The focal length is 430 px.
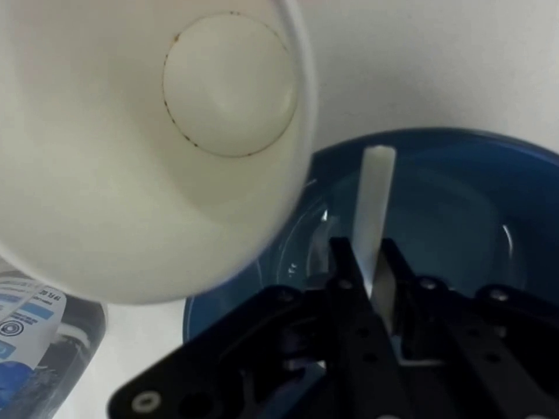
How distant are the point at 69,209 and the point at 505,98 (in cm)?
17.8

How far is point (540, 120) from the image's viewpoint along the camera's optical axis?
0.19 m

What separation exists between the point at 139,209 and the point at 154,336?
14.6 centimetres

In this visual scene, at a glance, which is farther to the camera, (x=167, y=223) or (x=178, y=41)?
(x=178, y=41)

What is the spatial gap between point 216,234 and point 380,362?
0.07 metres

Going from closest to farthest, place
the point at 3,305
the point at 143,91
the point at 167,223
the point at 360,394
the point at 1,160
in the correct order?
the point at 360,394, the point at 1,160, the point at 167,223, the point at 143,91, the point at 3,305

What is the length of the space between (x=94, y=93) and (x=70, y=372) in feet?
0.49

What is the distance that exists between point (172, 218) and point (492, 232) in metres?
0.14

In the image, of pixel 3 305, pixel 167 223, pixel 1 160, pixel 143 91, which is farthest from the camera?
pixel 3 305

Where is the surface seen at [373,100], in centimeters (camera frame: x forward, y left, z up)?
(19.4, -4.3, 5.0)

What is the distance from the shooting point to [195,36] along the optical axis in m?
0.19

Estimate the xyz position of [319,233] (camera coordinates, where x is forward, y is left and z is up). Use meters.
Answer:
(0.216, -0.021, -0.012)

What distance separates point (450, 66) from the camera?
18.4 cm

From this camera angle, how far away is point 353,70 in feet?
0.63

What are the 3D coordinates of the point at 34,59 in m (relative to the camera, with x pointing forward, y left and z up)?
(0.125, 0.071, 0.044)

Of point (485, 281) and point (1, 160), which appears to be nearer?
point (1, 160)

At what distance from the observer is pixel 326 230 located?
21.5 cm

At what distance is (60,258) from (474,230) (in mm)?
172

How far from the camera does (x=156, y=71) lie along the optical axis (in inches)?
7.64

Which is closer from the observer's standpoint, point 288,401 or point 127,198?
point 288,401

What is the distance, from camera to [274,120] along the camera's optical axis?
20.1 cm

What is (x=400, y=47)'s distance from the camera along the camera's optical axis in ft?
0.61

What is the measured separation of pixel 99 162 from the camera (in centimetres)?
14.7
